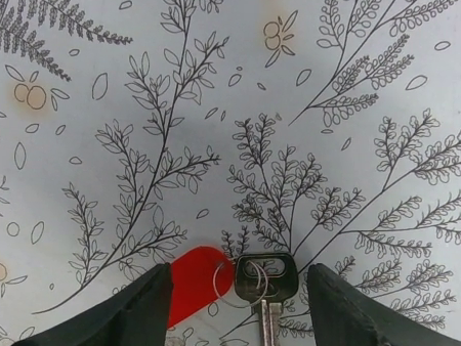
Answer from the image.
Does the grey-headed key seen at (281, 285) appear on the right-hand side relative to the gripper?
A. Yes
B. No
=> A. Yes
